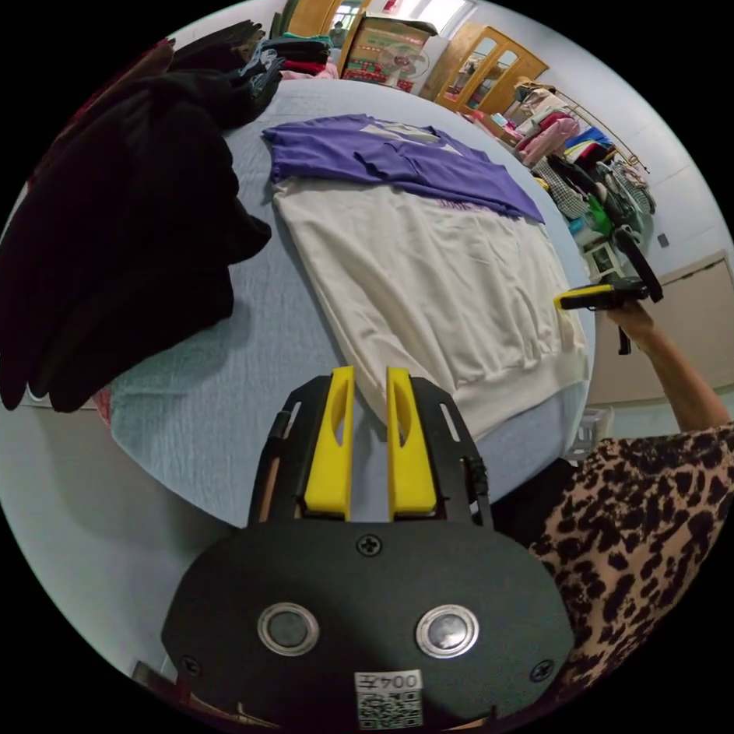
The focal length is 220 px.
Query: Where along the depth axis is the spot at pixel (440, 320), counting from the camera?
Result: 23.8 cm
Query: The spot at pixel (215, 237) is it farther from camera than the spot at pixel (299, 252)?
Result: nope
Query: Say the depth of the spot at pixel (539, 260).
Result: 33.6 cm
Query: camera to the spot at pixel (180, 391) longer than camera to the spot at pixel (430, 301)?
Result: nope
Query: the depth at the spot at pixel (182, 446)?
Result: 16.1 cm
